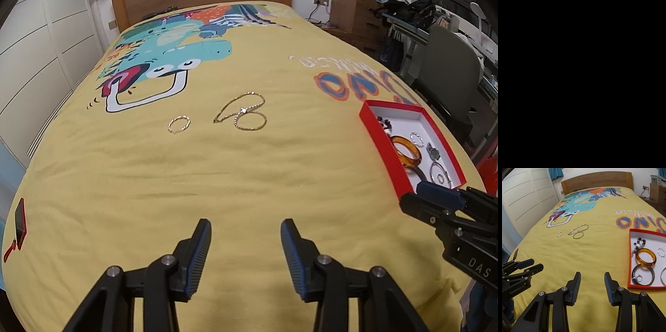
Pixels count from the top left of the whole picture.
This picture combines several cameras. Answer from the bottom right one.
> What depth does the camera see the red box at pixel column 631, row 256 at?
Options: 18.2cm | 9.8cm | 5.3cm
18.2cm
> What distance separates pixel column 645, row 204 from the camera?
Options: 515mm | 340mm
515mm
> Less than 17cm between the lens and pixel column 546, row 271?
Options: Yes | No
No
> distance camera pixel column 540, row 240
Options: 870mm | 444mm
444mm
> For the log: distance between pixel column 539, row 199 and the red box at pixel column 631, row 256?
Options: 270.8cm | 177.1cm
177.1cm
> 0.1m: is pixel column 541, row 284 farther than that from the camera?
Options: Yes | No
Yes
